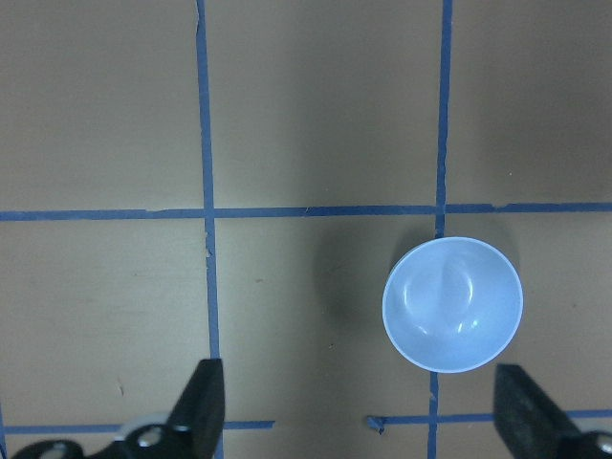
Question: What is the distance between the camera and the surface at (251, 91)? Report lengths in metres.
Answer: 0.442 metres

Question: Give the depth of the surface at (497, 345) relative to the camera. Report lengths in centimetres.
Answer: 43.8 centimetres

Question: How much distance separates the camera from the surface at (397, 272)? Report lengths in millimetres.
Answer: 446 millimetres

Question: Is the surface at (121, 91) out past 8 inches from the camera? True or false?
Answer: true

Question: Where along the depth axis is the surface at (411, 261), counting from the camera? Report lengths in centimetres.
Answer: 45.1 centimetres

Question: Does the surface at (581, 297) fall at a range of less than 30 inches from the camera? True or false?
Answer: true

